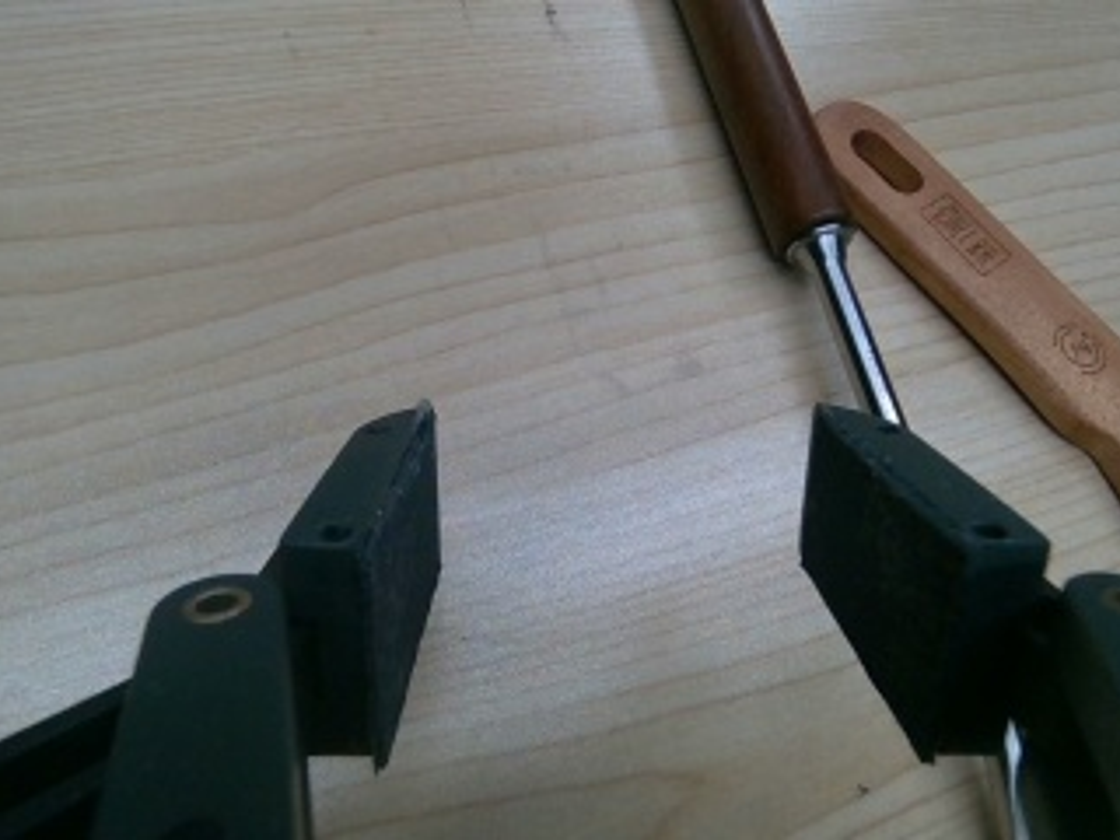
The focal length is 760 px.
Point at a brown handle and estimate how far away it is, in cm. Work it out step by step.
Pixel: (785, 169)
Edges: (725, 131), (803, 100)
Size in the image = √((803 − 725)² + (131 − 100)²) = 84 px
Physical size ≈ 1.8 cm
Depth = focal length × physical size ÷ size in the image = 760 × 1.8 ÷ 84 = 16.3 cm
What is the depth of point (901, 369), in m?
0.160
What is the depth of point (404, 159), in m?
0.166
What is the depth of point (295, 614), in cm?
7.0
